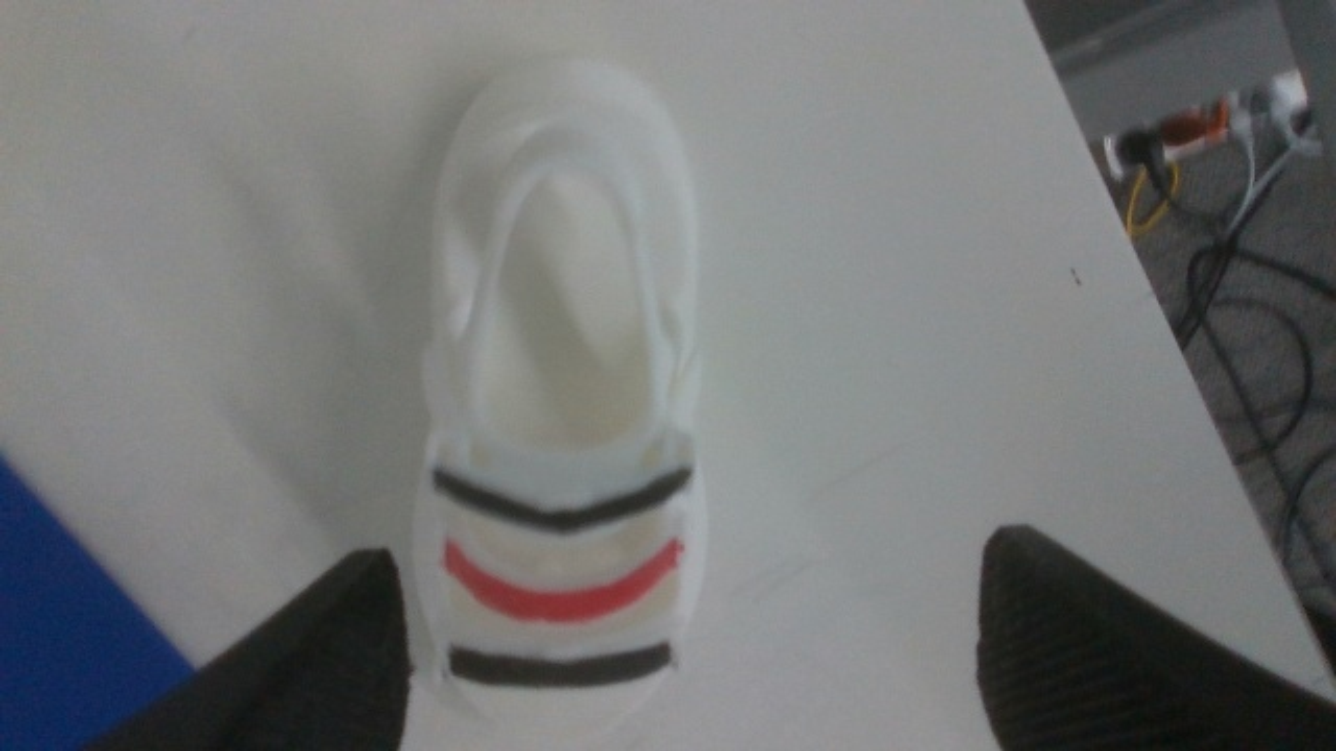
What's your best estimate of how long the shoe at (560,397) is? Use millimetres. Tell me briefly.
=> 114 mm.
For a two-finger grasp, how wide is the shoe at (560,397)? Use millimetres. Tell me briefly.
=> Best guess: 53 mm.
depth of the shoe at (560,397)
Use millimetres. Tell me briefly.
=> The shoe at (560,397) sits about 184 mm away.
